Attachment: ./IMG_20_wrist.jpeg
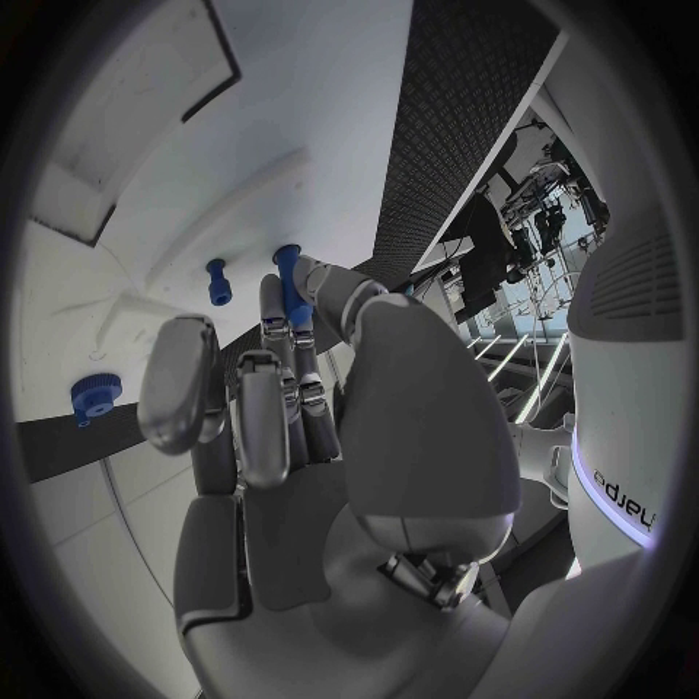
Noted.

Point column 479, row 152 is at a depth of 12.0 cm.
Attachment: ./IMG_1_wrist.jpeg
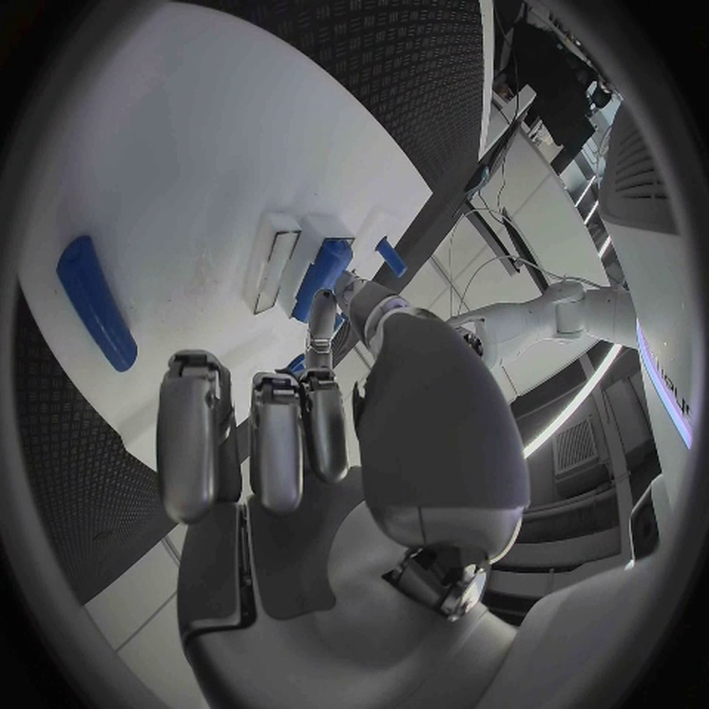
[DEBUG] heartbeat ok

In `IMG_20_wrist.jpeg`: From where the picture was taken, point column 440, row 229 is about 26.9 cm away.
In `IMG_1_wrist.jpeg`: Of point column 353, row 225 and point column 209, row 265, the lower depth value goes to point column 209, row 265.
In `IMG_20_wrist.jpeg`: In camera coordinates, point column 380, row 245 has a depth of 22.6 cm.
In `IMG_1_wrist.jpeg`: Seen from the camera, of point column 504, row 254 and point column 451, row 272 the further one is point column 451, row 272.
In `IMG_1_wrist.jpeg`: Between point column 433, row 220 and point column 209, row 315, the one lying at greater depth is point column 433, row 220.
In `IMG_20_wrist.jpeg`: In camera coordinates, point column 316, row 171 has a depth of 8.6 cm.
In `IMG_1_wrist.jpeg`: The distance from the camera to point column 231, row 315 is 12.0 cm.
